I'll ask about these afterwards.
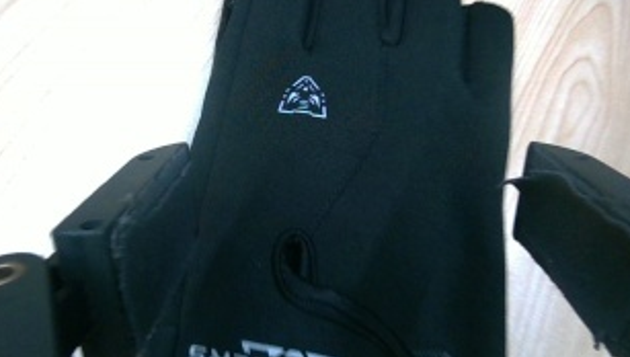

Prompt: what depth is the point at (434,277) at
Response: 136 mm

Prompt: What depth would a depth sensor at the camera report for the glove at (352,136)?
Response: 152 mm

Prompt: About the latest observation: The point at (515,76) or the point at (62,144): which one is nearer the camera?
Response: The point at (62,144)

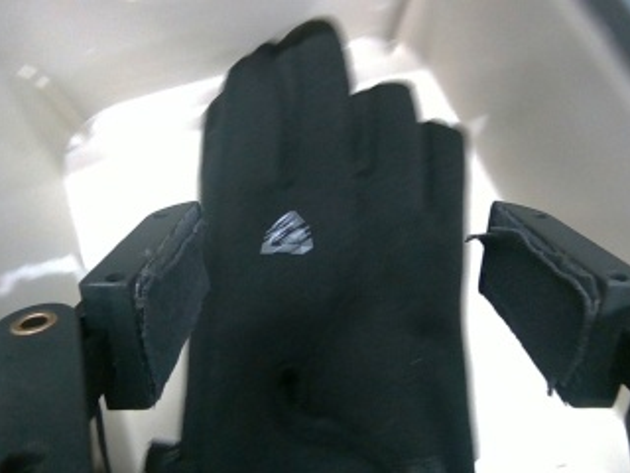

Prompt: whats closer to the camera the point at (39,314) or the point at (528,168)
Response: The point at (39,314)

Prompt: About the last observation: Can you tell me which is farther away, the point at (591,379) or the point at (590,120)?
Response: The point at (590,120)

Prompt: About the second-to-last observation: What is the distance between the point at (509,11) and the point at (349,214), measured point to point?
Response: 142 mm

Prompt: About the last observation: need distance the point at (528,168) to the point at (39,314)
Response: 217 mm

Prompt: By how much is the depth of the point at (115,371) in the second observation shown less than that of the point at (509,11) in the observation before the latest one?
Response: 136 mm

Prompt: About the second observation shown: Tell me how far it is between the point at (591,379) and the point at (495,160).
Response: 169 mm

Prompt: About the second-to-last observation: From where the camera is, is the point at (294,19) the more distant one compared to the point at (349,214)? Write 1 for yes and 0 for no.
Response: 1

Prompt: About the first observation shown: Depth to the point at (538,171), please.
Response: 91 mm

